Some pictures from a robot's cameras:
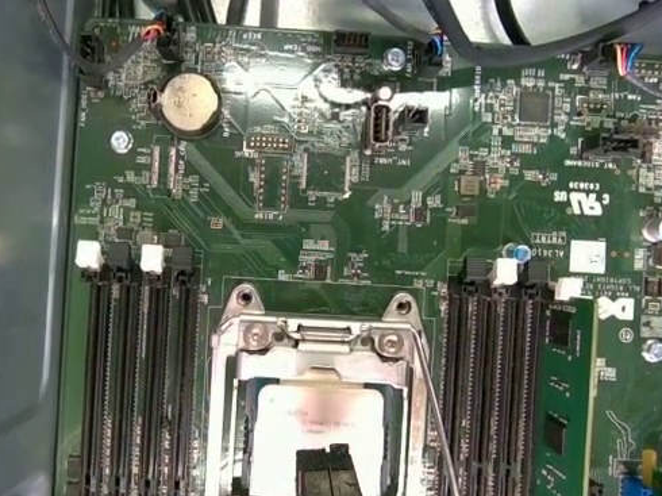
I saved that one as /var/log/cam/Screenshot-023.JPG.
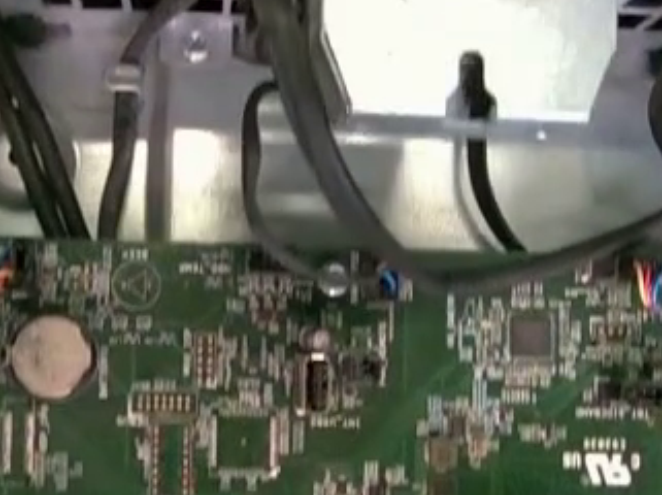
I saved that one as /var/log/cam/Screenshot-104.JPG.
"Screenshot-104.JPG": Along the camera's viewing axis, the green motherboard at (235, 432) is 204 mm out.
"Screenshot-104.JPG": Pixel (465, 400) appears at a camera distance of 215 mm.
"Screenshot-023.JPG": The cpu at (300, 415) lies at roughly 179 mm from the camera.
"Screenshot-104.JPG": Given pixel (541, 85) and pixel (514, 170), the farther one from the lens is pixel (514, 170).
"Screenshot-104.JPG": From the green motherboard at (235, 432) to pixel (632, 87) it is 149 mm.
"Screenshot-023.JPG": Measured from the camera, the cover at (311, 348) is 182 mm away.
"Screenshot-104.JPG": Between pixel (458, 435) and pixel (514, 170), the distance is 77 mm.
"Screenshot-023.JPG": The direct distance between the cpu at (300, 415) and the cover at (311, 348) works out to 23 mm.
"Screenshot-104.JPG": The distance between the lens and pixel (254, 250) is 209 mm.
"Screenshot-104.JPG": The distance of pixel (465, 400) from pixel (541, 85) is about 99 mm.
